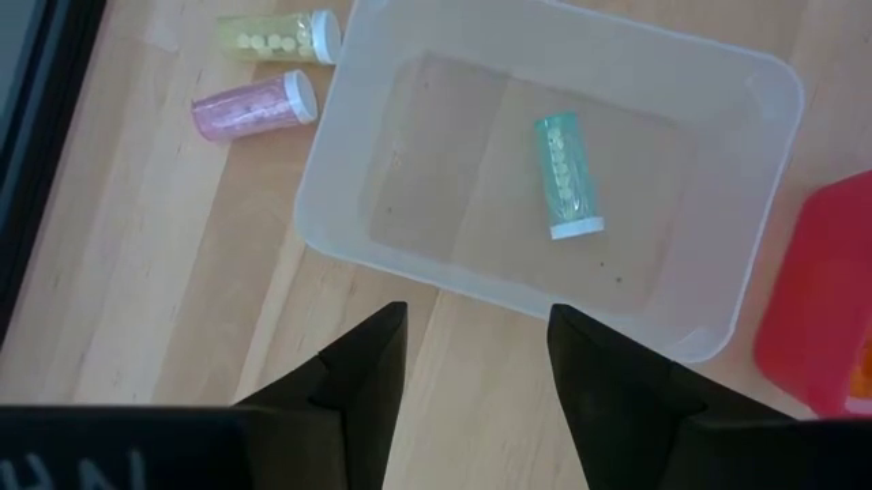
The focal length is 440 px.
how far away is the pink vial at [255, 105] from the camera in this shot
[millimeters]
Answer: About 236 mm
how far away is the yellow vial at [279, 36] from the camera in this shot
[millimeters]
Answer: About 241 mm
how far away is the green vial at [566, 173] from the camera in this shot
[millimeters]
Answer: About 223 mm
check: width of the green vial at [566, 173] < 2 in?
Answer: Yes
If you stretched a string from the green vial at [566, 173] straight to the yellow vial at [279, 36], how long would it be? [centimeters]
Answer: About 17.2 cm
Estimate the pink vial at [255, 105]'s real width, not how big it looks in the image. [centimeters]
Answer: About 2.5 cm
